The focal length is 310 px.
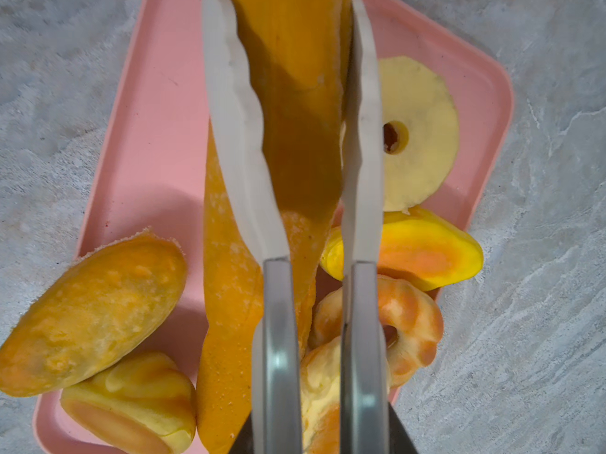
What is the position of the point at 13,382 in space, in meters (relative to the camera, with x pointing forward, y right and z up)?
(0.176, -0.157, -0.079)

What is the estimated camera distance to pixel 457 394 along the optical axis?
294mm

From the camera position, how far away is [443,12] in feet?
0.786

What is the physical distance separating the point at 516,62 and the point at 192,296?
1.031 feet

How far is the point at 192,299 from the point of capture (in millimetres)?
243

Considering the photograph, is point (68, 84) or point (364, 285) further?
point (68, 84)

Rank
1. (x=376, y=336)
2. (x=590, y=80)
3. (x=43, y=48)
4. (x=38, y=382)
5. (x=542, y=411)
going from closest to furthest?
(x=376, y=336) → (x=38, y=382) → (x=43, y=48) → (x=590, y=80) → (x=542, y=411)

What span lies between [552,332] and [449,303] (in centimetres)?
12.7

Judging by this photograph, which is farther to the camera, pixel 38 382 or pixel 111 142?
pixel 111 142

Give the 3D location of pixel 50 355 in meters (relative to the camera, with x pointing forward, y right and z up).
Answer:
(0.179, -0.140, -0.067)

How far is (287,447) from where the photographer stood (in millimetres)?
68

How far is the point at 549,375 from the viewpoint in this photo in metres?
0.306

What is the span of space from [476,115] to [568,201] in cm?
12.7

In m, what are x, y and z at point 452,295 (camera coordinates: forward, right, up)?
(0.277, 0.138, -0.060)

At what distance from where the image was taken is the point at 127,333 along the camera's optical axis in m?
0.197

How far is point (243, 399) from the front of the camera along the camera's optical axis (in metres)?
0.180

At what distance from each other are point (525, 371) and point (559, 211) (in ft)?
0.508

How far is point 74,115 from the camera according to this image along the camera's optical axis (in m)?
0.219

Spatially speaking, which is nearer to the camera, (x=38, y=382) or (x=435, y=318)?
(x=38, y=382)

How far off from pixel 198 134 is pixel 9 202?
13.0cm

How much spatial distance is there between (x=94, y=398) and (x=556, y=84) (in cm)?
40.8

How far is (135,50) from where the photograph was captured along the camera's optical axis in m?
0.209

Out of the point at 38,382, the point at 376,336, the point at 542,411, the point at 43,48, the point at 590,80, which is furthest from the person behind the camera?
the point at 542,411
